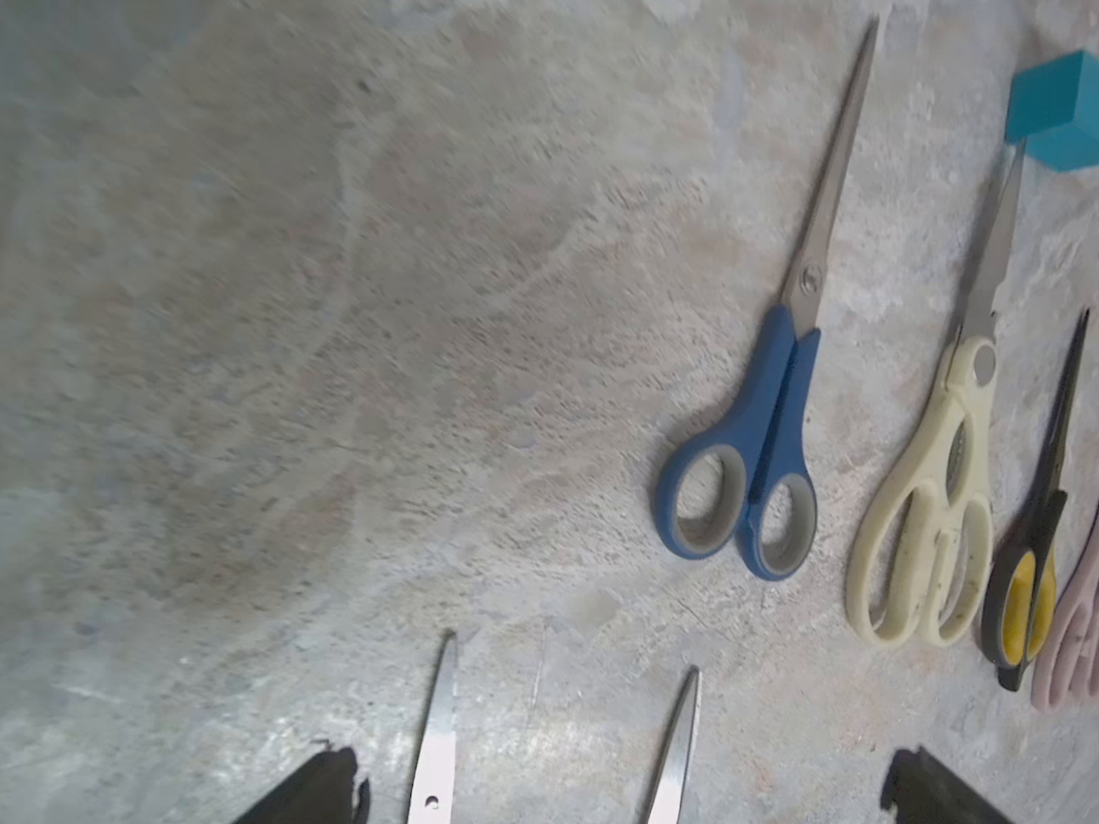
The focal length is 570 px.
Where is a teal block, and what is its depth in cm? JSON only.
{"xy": [1070, 111], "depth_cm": 21.5}
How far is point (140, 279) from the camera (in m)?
0.10
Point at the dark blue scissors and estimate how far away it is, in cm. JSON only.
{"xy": [753, 440], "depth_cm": 17.5}
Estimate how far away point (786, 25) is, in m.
0.17
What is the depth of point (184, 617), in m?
0.11
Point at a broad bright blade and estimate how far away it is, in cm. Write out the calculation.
Position in the image: (997, 245)
Edge pixels: (975, 336), (1016, 148)
Apparent span = √((1016 − 975)² + (336 − 148)²) = 192 px
Actual span ≈ 7.4 cm
Depth = focal length × actual span ÷ apparent span = 570 × 7.4 ÷ 192 = 22.0 cm
